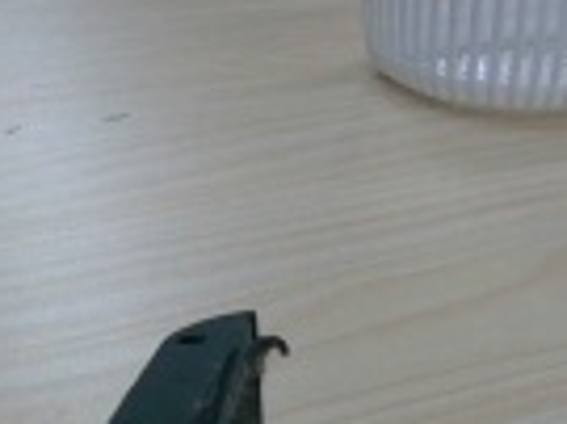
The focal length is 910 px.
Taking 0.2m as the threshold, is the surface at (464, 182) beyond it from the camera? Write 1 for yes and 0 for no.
1
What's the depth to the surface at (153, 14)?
0.423m
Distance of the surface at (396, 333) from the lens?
0.213m
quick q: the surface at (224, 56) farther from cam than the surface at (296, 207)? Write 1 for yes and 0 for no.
1
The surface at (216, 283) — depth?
0.234m
